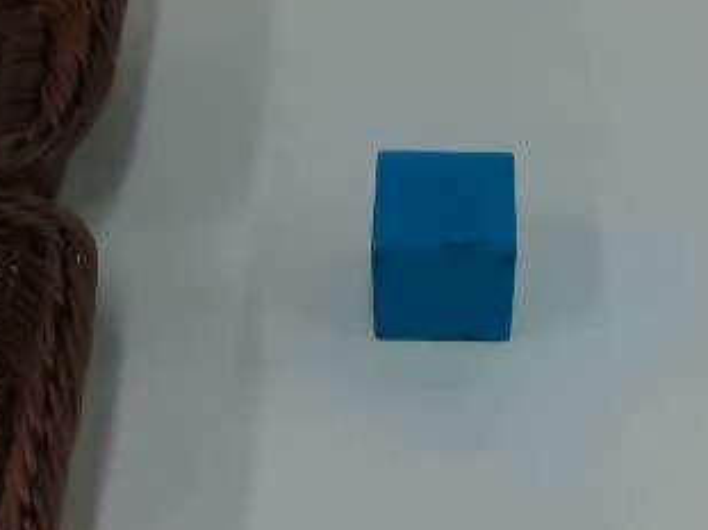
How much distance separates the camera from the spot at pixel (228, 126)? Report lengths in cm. 58.2 cm.
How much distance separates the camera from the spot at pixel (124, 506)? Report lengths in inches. 17.9 in.
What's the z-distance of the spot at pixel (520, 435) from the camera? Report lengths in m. 0.468 m.
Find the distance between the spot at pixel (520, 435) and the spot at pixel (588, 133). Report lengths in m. 0.159 m.
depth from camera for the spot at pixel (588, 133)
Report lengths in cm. 57.2 cm.
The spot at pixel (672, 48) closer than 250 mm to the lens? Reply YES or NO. NO.
